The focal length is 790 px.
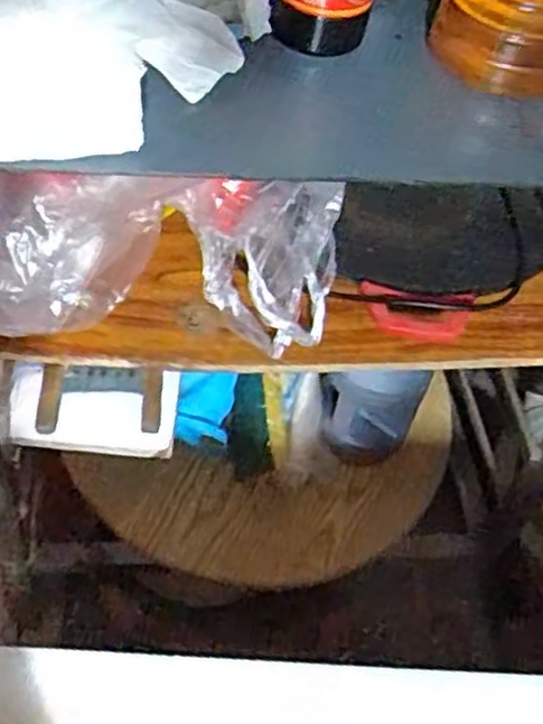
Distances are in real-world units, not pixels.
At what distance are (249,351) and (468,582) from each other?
1.549 ft

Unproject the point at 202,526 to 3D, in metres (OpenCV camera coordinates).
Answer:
(-0.091, 0.202, 1.042)

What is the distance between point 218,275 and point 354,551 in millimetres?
433

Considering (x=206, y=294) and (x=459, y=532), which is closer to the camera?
(x=206, y=294)

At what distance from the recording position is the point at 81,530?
3.380ft

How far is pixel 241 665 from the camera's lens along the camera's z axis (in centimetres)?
52.3

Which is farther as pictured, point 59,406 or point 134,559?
point 134,559

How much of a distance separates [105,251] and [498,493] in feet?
2.108

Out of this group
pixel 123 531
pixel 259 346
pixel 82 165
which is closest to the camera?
pixel 82 165

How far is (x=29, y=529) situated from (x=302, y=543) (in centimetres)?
34.8

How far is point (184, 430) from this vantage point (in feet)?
3.294

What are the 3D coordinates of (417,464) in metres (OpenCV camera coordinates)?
(0.187, 0.127, 1.080)

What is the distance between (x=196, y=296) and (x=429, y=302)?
0.807 ft

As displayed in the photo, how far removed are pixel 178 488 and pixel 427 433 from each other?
331 millimetres

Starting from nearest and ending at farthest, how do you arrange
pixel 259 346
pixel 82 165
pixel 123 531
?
pixel 82 165 < pixel 259 346 < pixel 123 531

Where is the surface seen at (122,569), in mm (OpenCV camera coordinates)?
(-193, 259, 1049)

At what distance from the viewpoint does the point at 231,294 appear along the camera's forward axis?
32.91 inches

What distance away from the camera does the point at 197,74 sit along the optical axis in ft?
1.733

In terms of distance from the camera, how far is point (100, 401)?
33.59 inches

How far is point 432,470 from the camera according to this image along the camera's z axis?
1.085 m

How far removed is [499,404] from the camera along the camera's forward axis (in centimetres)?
103.8

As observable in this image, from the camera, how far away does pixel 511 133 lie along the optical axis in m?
0.534

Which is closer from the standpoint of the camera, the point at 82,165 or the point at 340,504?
the point at 82,165
